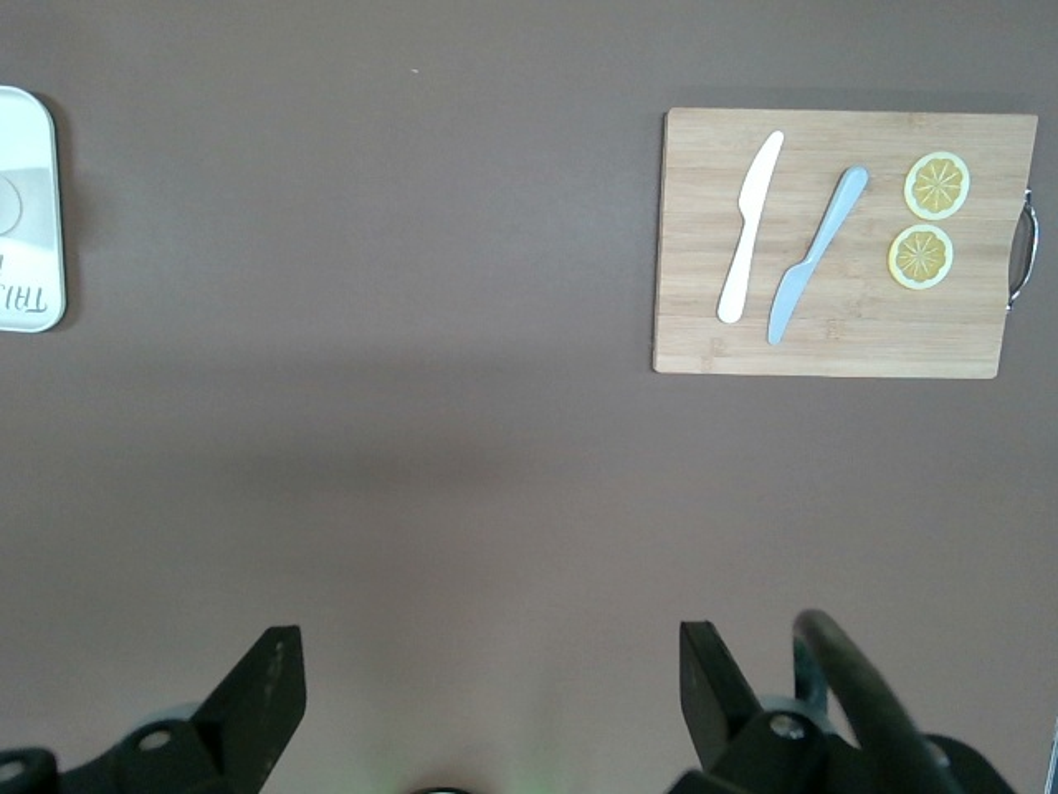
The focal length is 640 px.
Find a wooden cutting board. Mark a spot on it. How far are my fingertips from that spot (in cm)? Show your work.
Where the fingertips would meet: at (490, 632), depth ≈ 16.4 cm
Wooden cutting board: at (825, 341), depth ≈ 60.2 cm
Forward = object depth − fingertip depth = 60.2 − 16.4 = 43.8 cm
Right of the fingertips ≈ 28.7 cm
Down from the fingertips ≈ -11.5 cm
Total distance = √(forward² + right² + down²) = √(43.8² + 28.7² + (-11.5)²) = 53.6 cm
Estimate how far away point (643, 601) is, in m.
0.661
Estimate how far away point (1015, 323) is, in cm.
60.6
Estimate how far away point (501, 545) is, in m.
0.652
